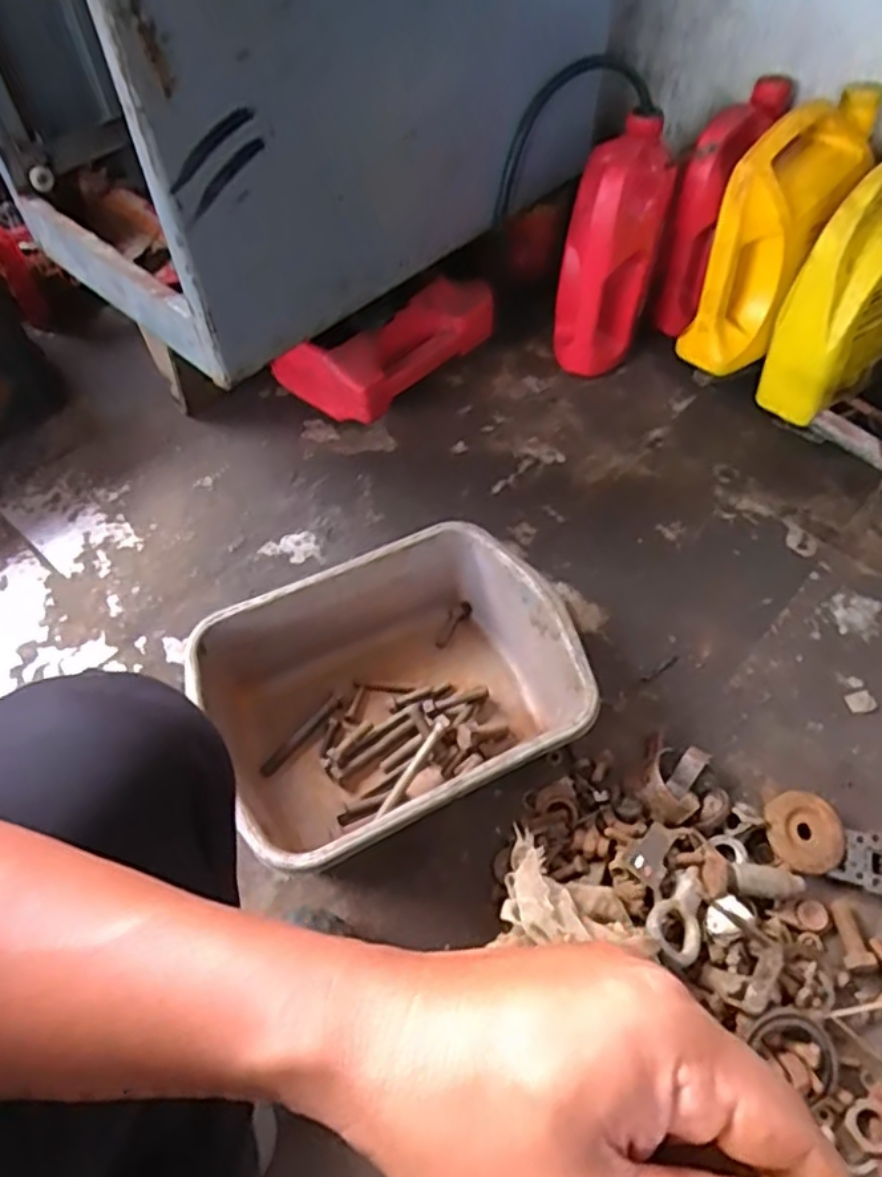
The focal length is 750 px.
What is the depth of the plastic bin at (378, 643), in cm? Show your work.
Endpoints: (230, 758), (573, 621)
Real size ≈ 36.4 cm
Apparent size = √((573 - 230)² + (758 - 621)²) = 369 px
Distance = focal length · real size / apparent size = 750 · 36.4 / 369 = 74.0 cm
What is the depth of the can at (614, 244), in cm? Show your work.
Endpoints: (645, 114), (578, 376)
Real size ≈ 34.7 cm
Apparent size = √((645 - 578)² + (376 - 114)²) = 270 px
Distance = focal length · real size / apparent size = 750 · 34.7 / 270 = 96.4 cm
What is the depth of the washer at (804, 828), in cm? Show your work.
Endpoints: (804, 791), (804, 875)
Real size ≈ 7.8 cm
Apparent size = 875 - 791 = 84 px
Distance = focal length · real size / apparent size = 750 · 7.8 / 84 = 69.6 cm
